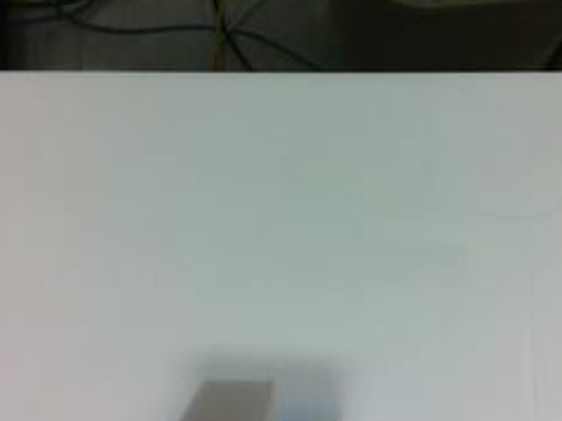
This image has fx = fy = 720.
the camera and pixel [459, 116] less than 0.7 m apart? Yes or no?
Yes

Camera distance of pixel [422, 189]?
Around 0.306 m

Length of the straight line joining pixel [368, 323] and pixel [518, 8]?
Around 0.664 m

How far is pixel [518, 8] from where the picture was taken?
Around 0.852 m

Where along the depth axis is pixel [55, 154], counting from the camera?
Around 0.312 m

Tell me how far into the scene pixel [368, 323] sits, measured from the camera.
Around 0.307 m

